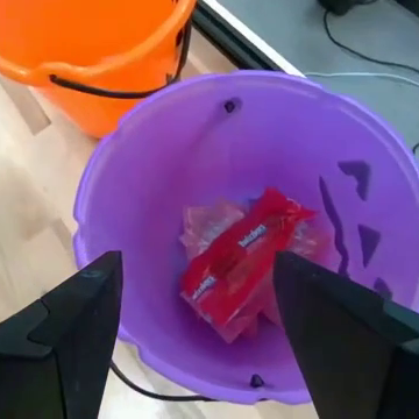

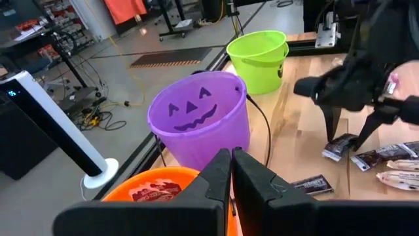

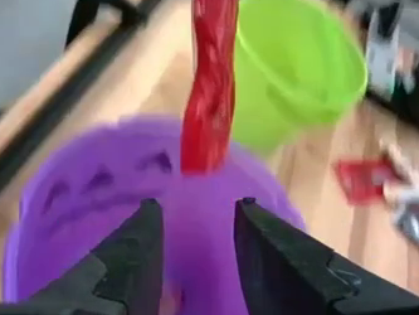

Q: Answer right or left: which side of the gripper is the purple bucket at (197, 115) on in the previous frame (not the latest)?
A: left
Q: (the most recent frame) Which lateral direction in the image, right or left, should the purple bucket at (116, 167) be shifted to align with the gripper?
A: right
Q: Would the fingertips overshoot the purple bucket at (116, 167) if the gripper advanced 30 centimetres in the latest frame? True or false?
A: true
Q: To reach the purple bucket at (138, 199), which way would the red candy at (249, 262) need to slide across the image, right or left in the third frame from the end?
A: left
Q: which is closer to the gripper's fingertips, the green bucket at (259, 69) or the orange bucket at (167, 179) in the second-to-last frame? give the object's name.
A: the orange bucket
